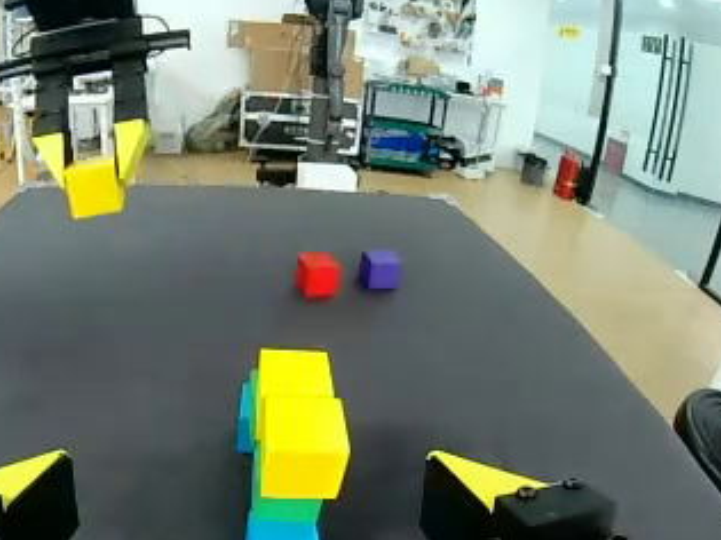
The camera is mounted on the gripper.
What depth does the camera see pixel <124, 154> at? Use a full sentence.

The z-distance from the camera to pixel <124, 154> is 25.3 cm.

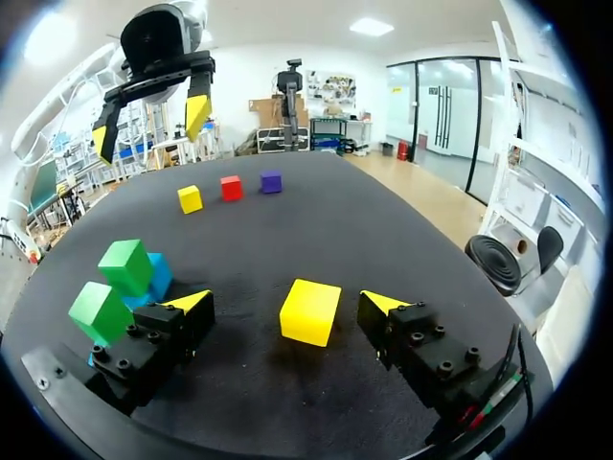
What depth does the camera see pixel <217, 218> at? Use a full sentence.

The z-distance from the camera to pixel <217, 218> is 25.9 cm.

